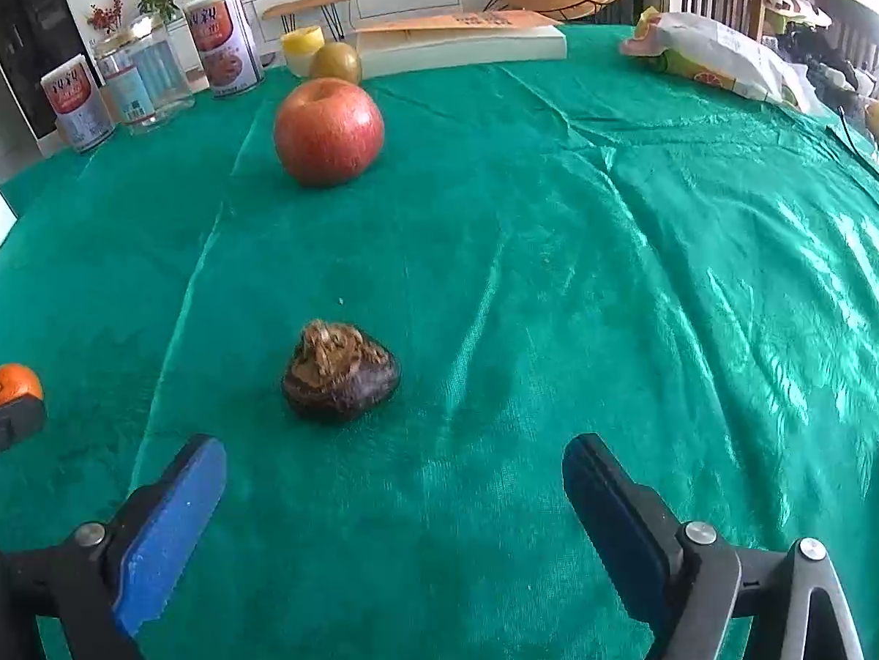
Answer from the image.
Q1. Which is smaller in the real world: the red apple near (330, 129) or the dark wrinkled fruit near (342, 373)?
A1. The dark wrinkled fruit.

Q2. Looking at the green cloth near (663, 264), would the green-yellow fruit near (338, 59) have to come closer to the camera or go farther from it to end up there?
A2. Closer.

Q3. Left or right: which way does the green cloth near (663, 264) travel to reach the dark wrinkled fruit near (342, 373) in this shot?
A3. Left.

Q4. In the image, is the green-yellow fruit near (338, 59) down or up with respect to the dark wrinkled fruit near (342, 373)?
A4. Up.

Q5. How does the green-yellow fruit near (338, 59) compare with the dark wrinkled fruit near (342, 373) in distance from the camera? Answer farther or closer.
A5. Farther.

Q6. Going by the image alone, is the green-yellow fruit near (338, 59) on the right or the left of the green cloth near (663, 264)?
A6. Left.

Q7. The green cloth near (663, 264) is the destination. Which way should the red apple near (330, 129) be pushed: left or right?
A7. Right.

